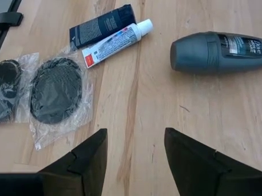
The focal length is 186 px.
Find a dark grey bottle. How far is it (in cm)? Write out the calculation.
Location: (222, 52)
Endpoints: (223, 33), (223, 72)
Span in the image = 72 - 33 = 39 px
Actual span ≈ 4.1 cm
Depth = focal length * actual span / span in the image = 186 * 4.1 / 39 = 19.6 cm
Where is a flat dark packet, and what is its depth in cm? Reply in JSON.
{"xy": [101, 24], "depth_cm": 25.5}
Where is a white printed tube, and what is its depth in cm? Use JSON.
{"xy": [117, 42], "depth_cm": 24.3}
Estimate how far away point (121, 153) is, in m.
0.202
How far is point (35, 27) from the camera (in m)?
0.308
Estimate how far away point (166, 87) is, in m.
0.223
